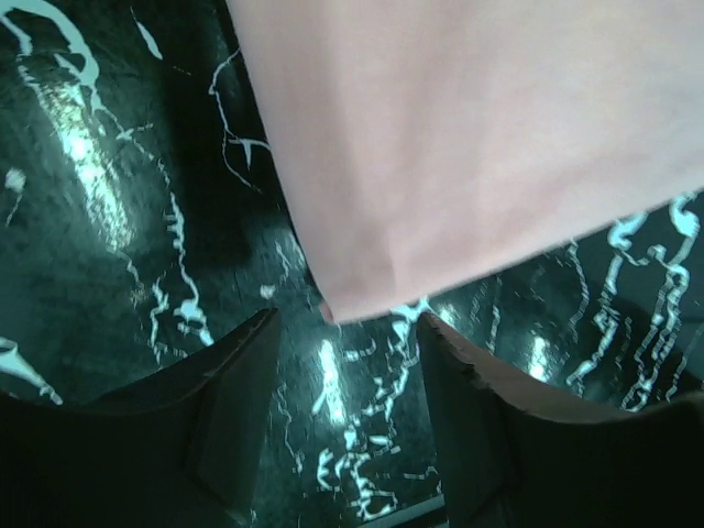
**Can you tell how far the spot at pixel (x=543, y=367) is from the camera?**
The distance from the camera to the spot at pixel (x=543, y=367) is 26.5 centimeters.

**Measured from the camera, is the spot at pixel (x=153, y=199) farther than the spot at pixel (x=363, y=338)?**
no

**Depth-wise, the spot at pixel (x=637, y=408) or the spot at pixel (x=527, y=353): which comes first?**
Of the spot at pixel (x=637, y=408) and the spot at pixel (x=527, y=353), the shallower in depth is the spot at pixel (x=527, y=353).

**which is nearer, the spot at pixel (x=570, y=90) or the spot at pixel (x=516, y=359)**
In the depth comparison of the spot at pixel (x=570, y=90) and the spot at pixel (x=516, y=359), the closer one is the spot at pixel (x=570, y=90).

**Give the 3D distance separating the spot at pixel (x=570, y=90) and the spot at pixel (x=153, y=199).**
The actual distance between the spot at pixel (x=570, y=90) and the spot at pixel (x=153, y=199) is close to 15.8 centimeters.

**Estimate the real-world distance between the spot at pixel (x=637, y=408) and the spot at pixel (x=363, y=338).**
The spot at pixel (x=637, y=408) and the spot at pixel (x=363, y=338) are 26.1 centimeters apart.

